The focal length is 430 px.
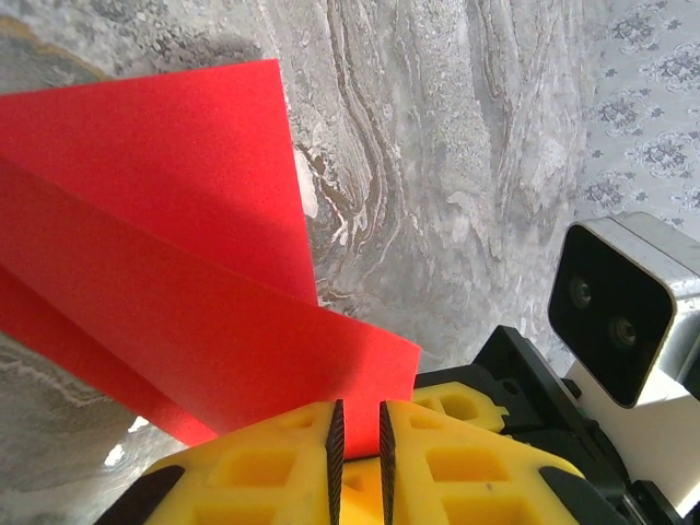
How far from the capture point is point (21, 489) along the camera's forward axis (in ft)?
0.23

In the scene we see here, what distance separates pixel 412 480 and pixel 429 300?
149 mm

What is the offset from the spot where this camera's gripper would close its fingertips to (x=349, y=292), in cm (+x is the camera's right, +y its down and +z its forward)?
(-0.3, -2.5, 5.3)

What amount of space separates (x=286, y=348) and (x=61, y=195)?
44mm

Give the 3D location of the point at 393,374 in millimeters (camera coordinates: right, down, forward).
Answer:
(9, 27, 104)

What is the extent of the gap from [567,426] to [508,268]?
208 mm

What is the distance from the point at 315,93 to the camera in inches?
4.54

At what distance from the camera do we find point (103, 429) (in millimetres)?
81

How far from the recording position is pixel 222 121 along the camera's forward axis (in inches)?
3.37

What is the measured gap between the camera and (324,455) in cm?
6.8

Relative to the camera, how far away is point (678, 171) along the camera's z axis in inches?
22.09

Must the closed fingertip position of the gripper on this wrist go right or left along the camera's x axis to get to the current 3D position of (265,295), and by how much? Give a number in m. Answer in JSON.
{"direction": "left", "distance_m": 0.017}

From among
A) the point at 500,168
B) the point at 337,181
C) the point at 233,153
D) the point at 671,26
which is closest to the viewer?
the point at 233,153

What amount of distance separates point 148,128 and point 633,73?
707 mm

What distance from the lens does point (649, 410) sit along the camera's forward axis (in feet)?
0.41

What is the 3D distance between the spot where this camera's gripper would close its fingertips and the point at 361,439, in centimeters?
2.2

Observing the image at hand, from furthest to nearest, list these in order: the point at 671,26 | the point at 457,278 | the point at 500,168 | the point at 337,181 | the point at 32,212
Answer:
1. the point at 671,26
2. the point at 500,168
3. the point at 457,278
4. the point at 337,181
5. the point at 32,212

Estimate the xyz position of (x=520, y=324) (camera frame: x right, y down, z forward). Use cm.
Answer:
(15.4, 5.7, 40.1)

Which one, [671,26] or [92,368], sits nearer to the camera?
[92,368]

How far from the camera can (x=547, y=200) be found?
0.42 meters

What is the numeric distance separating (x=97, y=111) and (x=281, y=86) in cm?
4.0

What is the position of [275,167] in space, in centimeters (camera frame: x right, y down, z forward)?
(-1.9, -2.2, 10.0)

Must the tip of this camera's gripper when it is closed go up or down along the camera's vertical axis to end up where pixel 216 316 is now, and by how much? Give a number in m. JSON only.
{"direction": "up", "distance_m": 0.026}

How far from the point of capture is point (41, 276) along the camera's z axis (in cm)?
6.4

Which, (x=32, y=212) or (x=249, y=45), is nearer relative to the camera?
(x=32, y=212)

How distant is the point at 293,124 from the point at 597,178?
62.5cm
